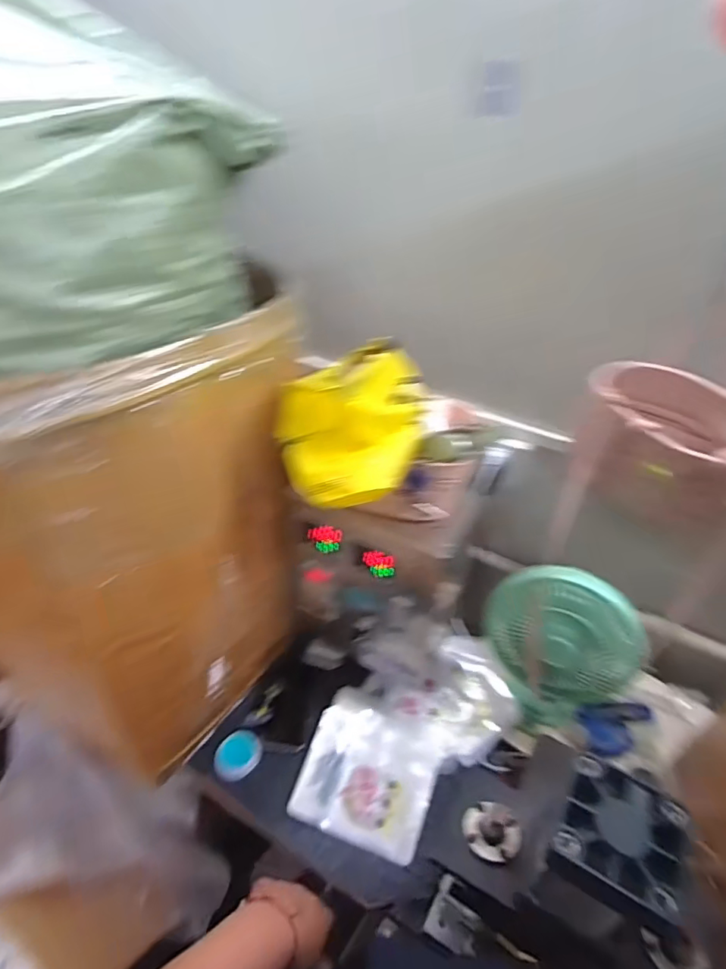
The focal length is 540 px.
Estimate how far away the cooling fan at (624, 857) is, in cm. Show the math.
Endpoints: (548, 849), (684, 928)
Actual size ≈ 12.7 cm
Apparent size = √((684 − 548)² + (928 − 849)²) = 157 px
Distance = focal length × actual size / apparent size = 540 × 12.7 / 157 = 43.7 cm
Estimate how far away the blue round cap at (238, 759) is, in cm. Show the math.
Endpoints: (239, 729), (239, 781)
Actual size ≈ 8.3 cm
Apparent size = 781 − 729 = 52 px
Distance = focal length × actual size / apparent size = 540 × 8.3 / 52 = 86.2 cm
